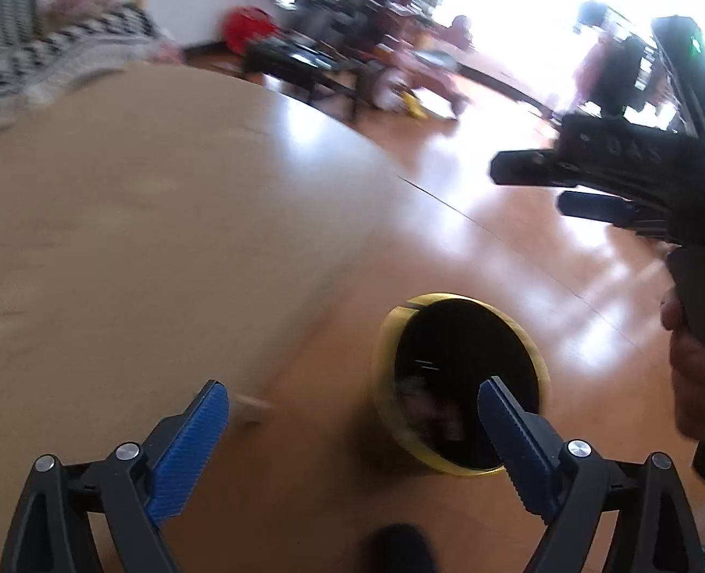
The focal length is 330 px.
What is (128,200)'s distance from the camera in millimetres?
184

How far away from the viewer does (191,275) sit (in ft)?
0.530

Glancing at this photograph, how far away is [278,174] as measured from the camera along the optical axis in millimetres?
227

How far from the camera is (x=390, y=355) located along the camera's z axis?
0.376 m

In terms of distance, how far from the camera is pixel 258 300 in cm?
16.2

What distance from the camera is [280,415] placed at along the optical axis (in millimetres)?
545

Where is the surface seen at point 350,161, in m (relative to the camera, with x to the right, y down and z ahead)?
(-0.002, -0.100, 0.256)

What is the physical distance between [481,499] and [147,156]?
2.379 feet

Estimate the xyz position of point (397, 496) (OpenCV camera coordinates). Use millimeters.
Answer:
(79, 367, 497)

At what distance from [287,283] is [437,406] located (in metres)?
0.477

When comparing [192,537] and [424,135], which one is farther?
[424,135]

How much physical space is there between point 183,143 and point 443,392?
553 millimetres

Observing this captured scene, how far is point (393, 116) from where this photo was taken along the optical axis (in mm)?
1412

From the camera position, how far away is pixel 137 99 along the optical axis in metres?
0.276

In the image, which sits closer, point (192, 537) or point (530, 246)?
point (192, 537)

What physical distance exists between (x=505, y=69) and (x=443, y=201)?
244.7 cm

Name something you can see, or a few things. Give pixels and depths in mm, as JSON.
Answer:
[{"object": "round light-wood table", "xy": [122, 244], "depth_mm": 163}]

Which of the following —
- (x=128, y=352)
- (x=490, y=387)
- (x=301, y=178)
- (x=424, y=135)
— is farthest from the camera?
(x=424, y=135)
